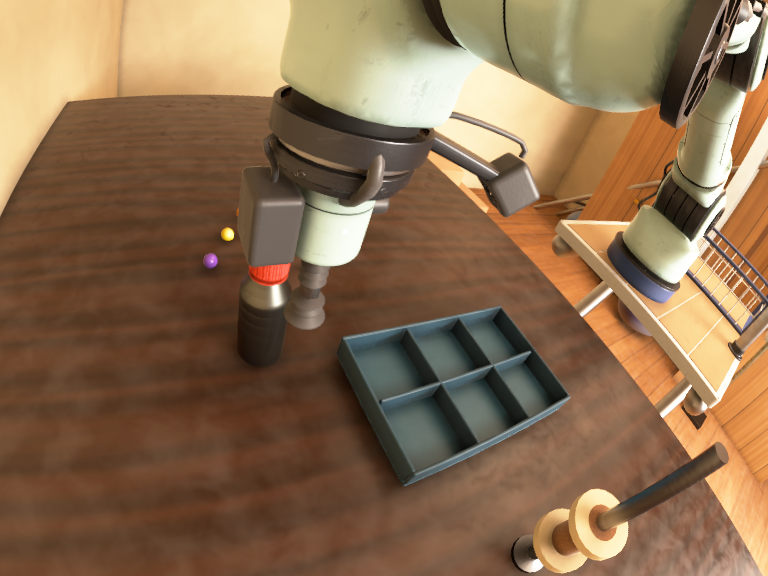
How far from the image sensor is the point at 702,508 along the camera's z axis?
369 millimetres

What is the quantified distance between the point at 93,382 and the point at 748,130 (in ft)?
10.290

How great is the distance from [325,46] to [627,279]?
70.2cm

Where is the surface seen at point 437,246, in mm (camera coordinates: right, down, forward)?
(88, -69, 637)

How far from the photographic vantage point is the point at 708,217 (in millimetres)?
497

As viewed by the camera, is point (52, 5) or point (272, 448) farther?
point (52, 5)

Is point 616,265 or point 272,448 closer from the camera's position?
point 272,448

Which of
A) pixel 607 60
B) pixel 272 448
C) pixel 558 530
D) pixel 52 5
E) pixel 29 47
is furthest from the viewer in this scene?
pixel 52 5

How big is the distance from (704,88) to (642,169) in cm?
303.4

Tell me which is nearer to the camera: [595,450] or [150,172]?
[595,450]

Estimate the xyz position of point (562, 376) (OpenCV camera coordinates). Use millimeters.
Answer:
(249, 123, 495)

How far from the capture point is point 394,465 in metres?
0.332

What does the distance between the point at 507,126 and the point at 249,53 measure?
6.900ft

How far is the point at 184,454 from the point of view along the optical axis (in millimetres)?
282

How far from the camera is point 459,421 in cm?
37.0

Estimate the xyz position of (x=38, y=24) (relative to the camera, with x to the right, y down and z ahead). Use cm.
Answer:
(-64.0, -48.8, 39.4)

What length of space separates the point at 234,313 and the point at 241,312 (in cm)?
9.2

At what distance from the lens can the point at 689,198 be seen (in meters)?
0.515

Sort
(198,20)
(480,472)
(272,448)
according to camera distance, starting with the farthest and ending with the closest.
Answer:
(198,20), (480,472), (272,448)

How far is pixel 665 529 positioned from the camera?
0.337 meters

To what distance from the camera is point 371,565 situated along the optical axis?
261mm

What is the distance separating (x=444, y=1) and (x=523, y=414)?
1.327 ft

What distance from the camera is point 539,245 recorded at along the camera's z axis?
9.395ft
